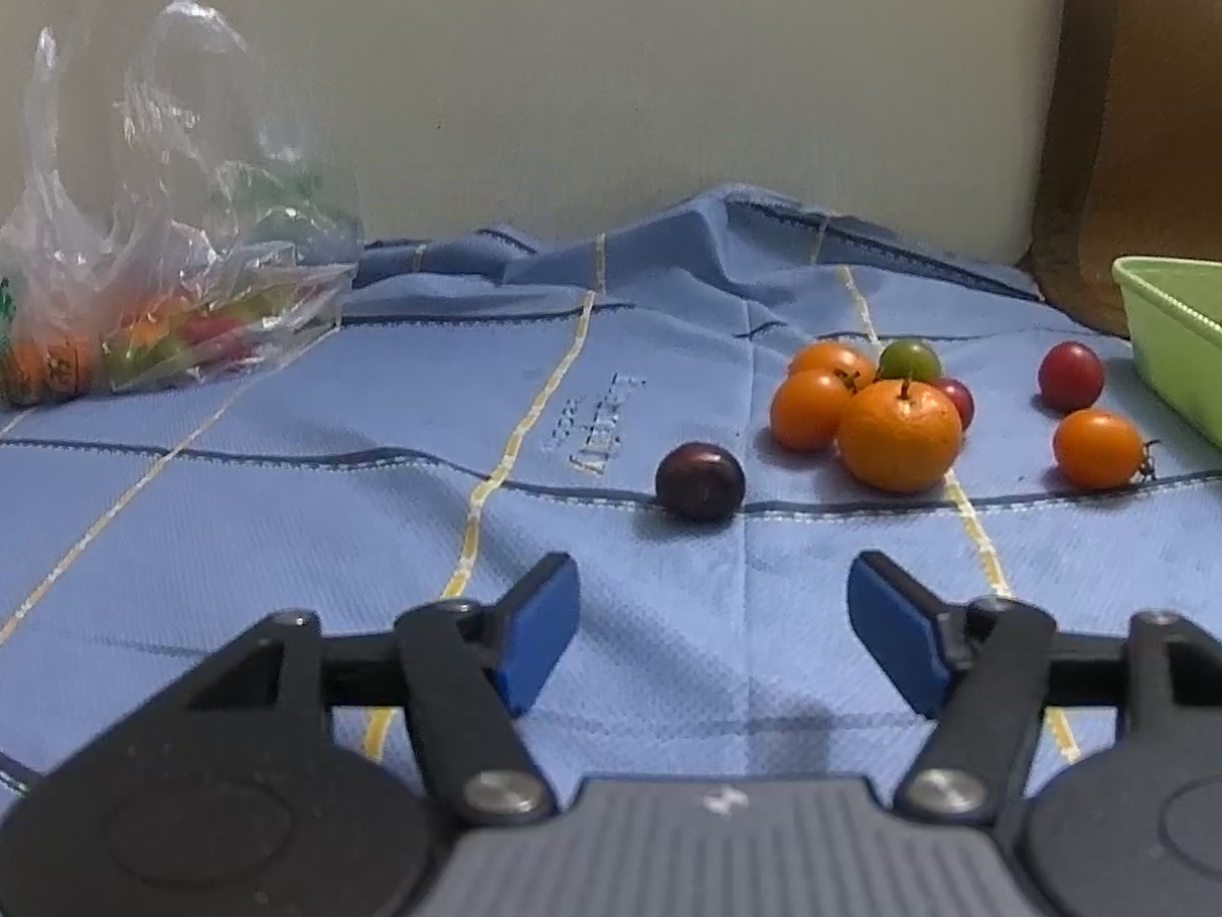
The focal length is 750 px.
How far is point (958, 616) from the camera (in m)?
0.103
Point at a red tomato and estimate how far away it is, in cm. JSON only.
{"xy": [1072, 371], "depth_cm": 29.4}
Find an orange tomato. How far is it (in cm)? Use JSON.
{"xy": [1100, 449], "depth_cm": 23.7}
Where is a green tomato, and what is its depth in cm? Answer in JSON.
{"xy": [905, 358], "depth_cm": 29.9}
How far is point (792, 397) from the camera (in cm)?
26.2
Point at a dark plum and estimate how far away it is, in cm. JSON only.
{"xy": [698, 476], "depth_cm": 22.4}
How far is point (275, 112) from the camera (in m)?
0.339
